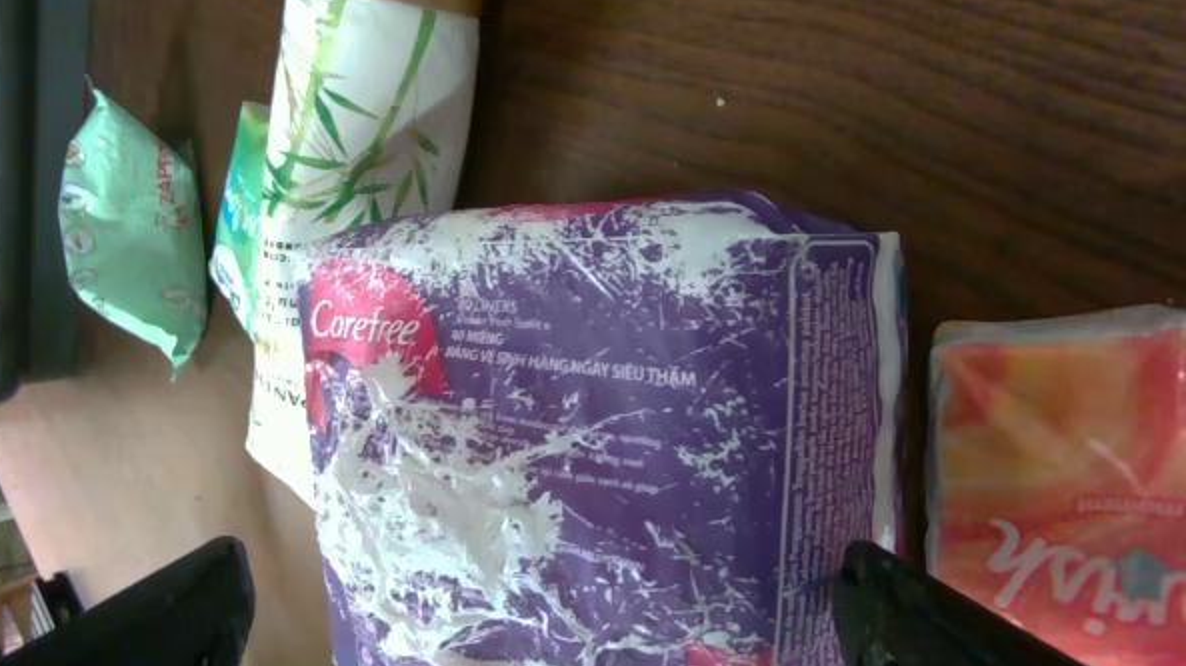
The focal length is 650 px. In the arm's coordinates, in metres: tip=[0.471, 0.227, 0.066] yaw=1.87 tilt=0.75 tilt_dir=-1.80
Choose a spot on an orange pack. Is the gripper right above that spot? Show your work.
Orange pack: at (1059, 409)
Going straight down, the gripper lands at: (580, 552)
Error right in the image ≈ 0.058 m
Error up in the image ≈ 0.025 m
Image right, in the arm's axes = (cos(yaw), sin(yaw)) = (cos(1.87), sin(1.87)) = (-0.295, 0.956)
Image up, in the arm's axes = (-sin(yaw), cos(yaw)) = (-0.956, -0.295)
Move = error right · image right + error up · image up = 0.058 · (-0.295, 0.956) + 0.025 · (-0.956, -0.295) = (-0.041, 0.048) m
Goal = tip + move = (0.471, 0.227) + (-0.041, 0.048) = (0.430, 0.275) m
Distance to move = √((-0.041)² + 0.048²) = 0.063 m
Lined up (within 0.02 m)? 0.063 ≥ 0.02, so no
